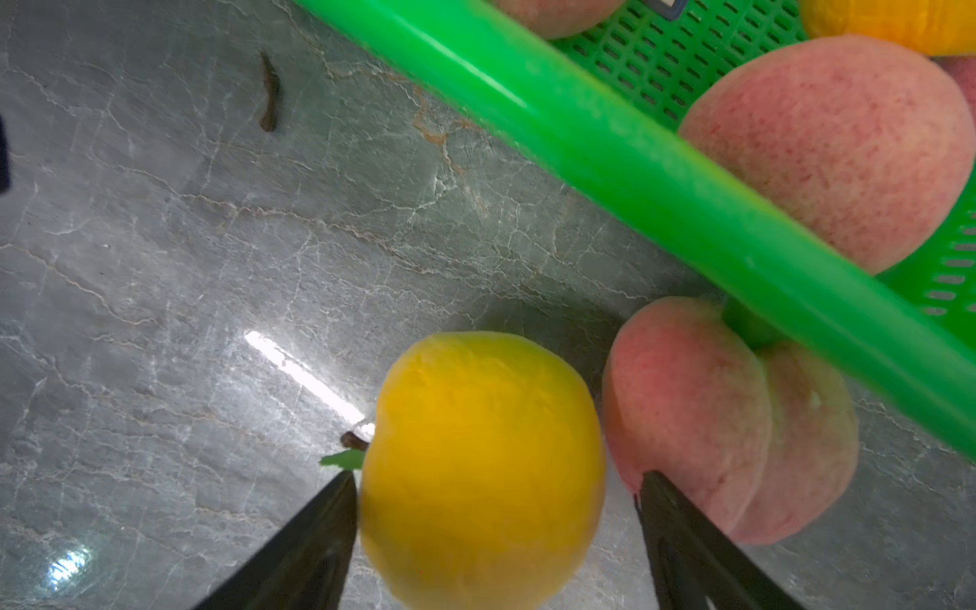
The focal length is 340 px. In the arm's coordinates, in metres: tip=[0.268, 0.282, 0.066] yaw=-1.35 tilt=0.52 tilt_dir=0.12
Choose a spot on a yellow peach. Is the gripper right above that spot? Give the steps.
Yellow peach: pixel (481, 464)
Spot straight below the gripper: (495, 494)
Offset right in the image ~ -0.004 m
Offset up in the image ~ 0.010 m
Image right, in the arm's axes = (cos(yaw), sin(yaw)) = (cos(-1.35), sin(-1.35)) = (0.219, -0.976)
Image up, in the arm's axes = (-sin(yaw), cos(yaw)) = (0.976, 0.219)
Move = offset right * image right + offset up * image up = -0.004 * (0.219, -0.976) + 0.010 * (0.976, 0.219) = (0.009, 0.006) m
Target = tip + move = (0.268, 0.282) + (0.009, 0.006) = (0.277, 0.288) m
Length of the move = sqrt(0.009**2 + 0.006**2) = 0.011 m
Lined up (within 0.02 m)? 0.011 < 0.02, so yes
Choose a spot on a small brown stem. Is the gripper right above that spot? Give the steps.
Small brown stem: pixel (272, 94)
Spot straight below the gripper: (495, 494)
Offset right in the image ~ -0.093 m
Offset up in the image ~ 0.133 m
Image right, in the arm's axes = (cos(yaw), sin(yaw)) = (cos(-1.35), sin(-1.35)) = (0.219, -0.976)
Image up, in the arm's axes = (-sin(yaw), cos(yaw)) = (0.976, 0.219)
Move = offset right * image right + offset up * image up = -0.093 * (0.219, -0.976) + 0.133 * (0.976, 0.219) = (0.109, 0.120) m
Target = tip + move = (0.268, 0.282) + (0.109, 0.120) = (0.377, 0.402) m
Length of the move = sqrt(0.109**2 + 0.120**2) = 0.162 m
Lined up (within 0.02 m)? 0.162 >= 0.02, so no
